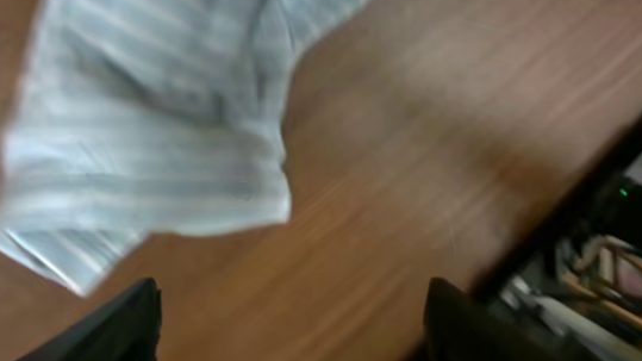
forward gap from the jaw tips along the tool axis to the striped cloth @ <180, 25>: 10.0 cm
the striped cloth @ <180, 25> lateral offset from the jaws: 4.8 cm left
